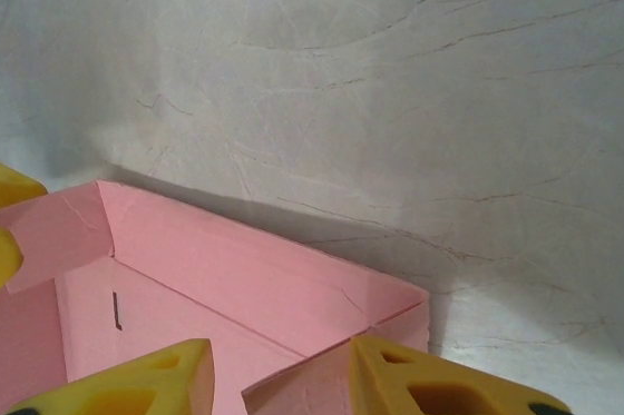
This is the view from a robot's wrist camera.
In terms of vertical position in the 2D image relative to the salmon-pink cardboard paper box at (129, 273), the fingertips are further down.
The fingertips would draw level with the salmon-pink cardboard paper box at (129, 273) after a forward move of 0.09 meters.
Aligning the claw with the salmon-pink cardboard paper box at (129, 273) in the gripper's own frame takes 0.07 meters to the left and 0.04 meters down.
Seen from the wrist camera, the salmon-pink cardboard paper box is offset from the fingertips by 0.07 meters to the left.
